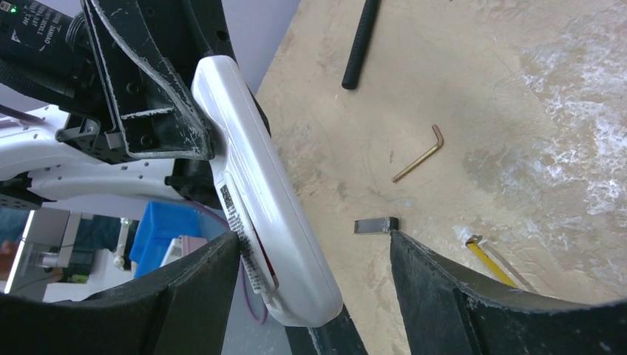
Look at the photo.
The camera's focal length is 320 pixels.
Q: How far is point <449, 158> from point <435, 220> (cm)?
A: 5.2 cm
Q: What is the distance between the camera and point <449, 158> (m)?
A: 0.264 m
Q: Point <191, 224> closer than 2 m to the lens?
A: yep
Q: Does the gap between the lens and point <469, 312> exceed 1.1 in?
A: yep
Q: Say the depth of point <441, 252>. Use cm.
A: 25.0 cm
